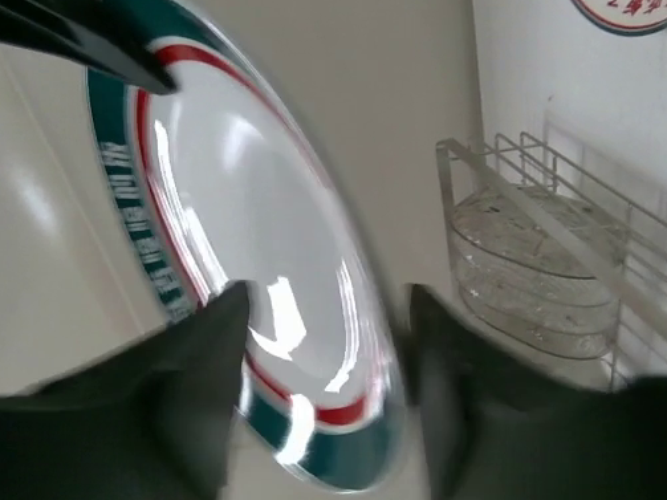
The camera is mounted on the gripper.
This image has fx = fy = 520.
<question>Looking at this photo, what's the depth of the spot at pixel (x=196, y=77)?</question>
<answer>18.6 centimeters from the camera.</answer>
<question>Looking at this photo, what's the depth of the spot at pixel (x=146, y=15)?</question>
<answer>17.2 centimeters from the camera.</answer>
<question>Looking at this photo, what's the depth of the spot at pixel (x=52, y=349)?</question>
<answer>73.3 centimeters from the camera.</answer>
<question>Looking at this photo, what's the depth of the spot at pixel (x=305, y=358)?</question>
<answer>21.4 centimeters from the camera.</answer>
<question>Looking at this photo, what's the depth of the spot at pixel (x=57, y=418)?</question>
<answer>6.1 centimeters from the camera.</answer>
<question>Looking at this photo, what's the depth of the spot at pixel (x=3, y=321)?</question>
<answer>69.9 centimeters from the camera.</answer>
